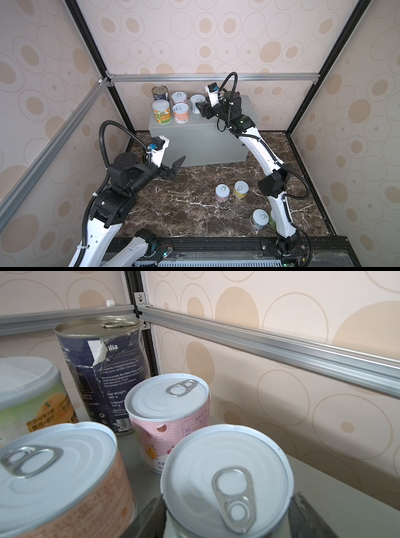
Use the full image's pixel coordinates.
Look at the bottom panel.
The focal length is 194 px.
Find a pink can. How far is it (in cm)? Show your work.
Pixel: (167, 404)
Endpoints: (137, 439), (199, 378)
Size in the image = sqrt((199 - 137)**2 + (439 - 378)**2) = 87 px
Real size ~ 7.9 cm
Distance = focal length * real size / size in the image = 194 * 7.9 / 87 = 17.6 cm
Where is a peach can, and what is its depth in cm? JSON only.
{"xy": [41, 479], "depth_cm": 10.4}
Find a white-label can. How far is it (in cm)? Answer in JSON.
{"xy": [223, 461], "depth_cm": 11.3}
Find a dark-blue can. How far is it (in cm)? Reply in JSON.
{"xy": [102, 358], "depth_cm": 17.3}
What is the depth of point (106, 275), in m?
0.472
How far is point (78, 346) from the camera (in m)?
0.168
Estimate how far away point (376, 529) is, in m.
0.145
